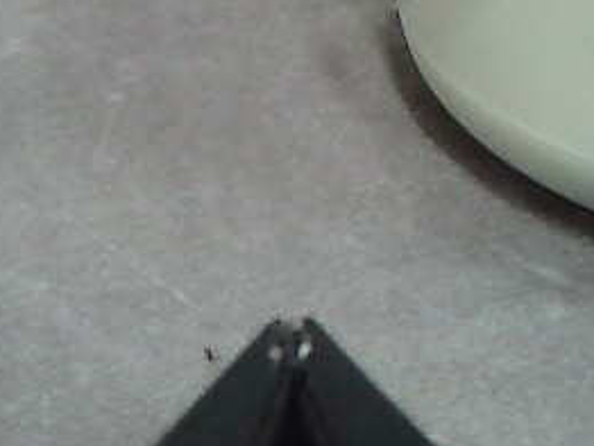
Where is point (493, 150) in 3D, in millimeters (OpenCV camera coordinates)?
(59, -22, 311)

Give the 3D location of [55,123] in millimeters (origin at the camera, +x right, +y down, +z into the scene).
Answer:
(-86, -35, 363)

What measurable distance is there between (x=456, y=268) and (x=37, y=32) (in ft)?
0.699

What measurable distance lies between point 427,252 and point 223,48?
14.1 cm

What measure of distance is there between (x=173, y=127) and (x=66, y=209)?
53mm

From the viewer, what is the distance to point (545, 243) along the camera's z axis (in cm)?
30.5

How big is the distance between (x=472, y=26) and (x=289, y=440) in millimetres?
195

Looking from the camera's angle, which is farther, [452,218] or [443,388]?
[452,218]

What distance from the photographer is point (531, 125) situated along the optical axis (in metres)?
0.283

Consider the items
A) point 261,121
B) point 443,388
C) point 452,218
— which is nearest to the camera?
point 443,388

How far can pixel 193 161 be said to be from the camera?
13.50 inches

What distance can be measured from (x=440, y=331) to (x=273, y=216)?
6.8cm

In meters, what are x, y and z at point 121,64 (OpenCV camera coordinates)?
(-0.068, -0.061, 0.394)

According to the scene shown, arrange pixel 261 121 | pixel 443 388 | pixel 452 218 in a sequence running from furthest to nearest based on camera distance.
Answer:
pixel 261 121 > pixel 452 218 > pixel 443 388

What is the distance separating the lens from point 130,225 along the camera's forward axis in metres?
0.318

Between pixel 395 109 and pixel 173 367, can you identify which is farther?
pixel 395 109

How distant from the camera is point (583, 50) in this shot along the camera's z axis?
10.12 inches

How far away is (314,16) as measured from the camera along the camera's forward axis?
1.371 ft

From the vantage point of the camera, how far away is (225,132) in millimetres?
355

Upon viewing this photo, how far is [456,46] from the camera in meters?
0.299

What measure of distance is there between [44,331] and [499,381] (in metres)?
0.122

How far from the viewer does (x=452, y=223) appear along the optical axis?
31.3cm
